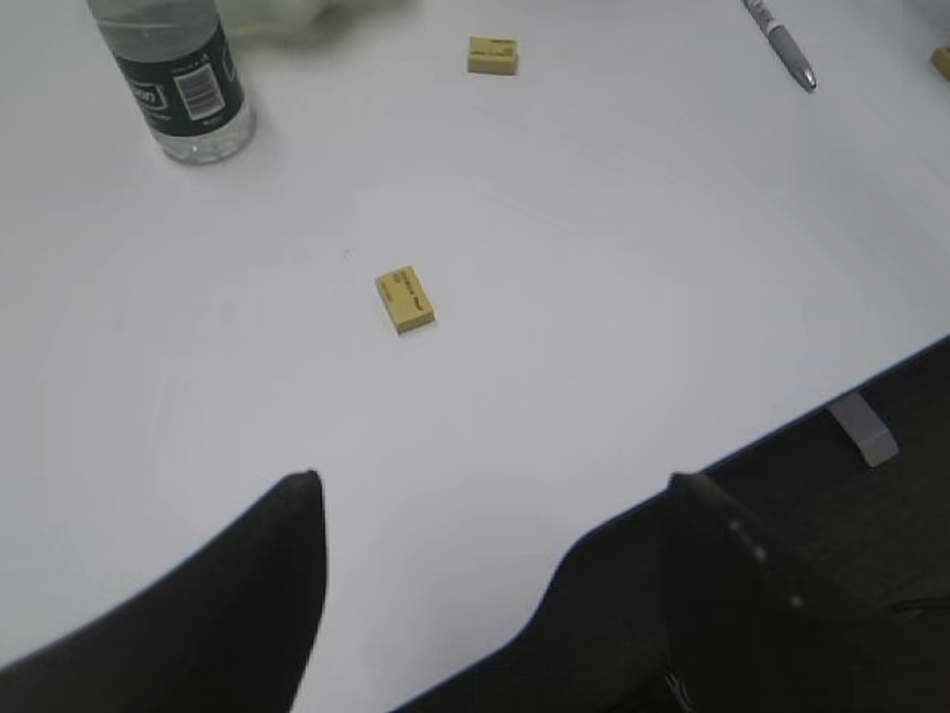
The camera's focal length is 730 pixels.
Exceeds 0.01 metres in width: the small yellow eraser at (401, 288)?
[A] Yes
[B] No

A

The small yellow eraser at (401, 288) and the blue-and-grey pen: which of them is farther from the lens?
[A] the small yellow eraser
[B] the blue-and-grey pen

B

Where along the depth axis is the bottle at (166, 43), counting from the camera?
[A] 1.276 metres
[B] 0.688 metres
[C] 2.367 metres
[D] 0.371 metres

D

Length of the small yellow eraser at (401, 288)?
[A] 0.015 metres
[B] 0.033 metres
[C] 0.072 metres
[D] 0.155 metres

B

